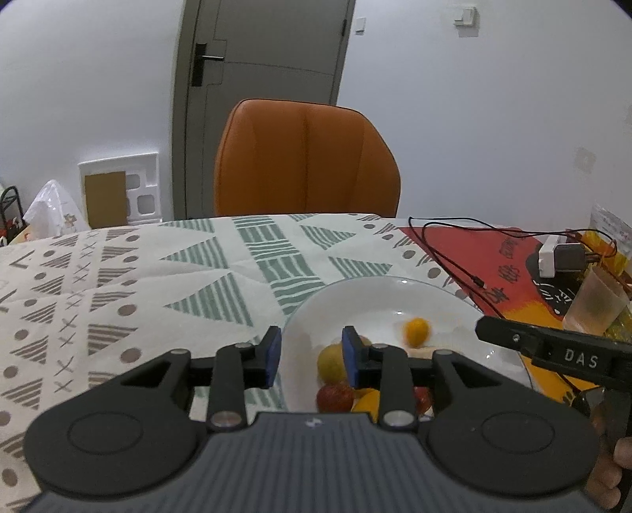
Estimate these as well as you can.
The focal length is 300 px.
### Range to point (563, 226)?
54.6 cm.

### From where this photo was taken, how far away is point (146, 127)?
118.7 cm.

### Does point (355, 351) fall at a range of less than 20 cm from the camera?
Yes.

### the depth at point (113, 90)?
99.5 cm.

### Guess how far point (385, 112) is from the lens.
115.0 cm.

